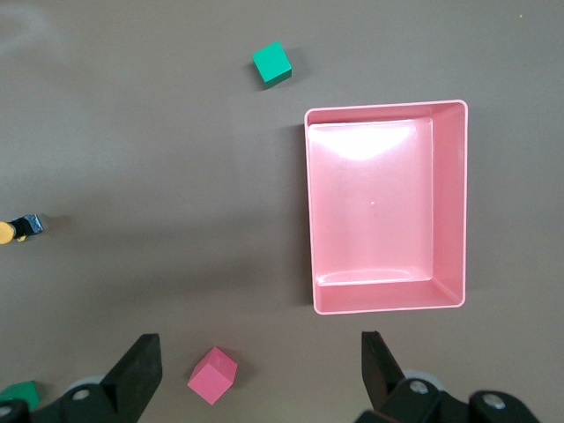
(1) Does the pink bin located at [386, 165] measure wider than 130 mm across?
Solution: yes
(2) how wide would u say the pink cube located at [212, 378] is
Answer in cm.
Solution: about 7.3 cm
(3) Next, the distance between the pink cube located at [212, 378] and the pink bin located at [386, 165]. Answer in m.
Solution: about 0.492 m
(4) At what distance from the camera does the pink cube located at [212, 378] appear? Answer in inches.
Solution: about 23.9 in
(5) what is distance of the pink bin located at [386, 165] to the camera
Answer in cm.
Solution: about 60.8 cm
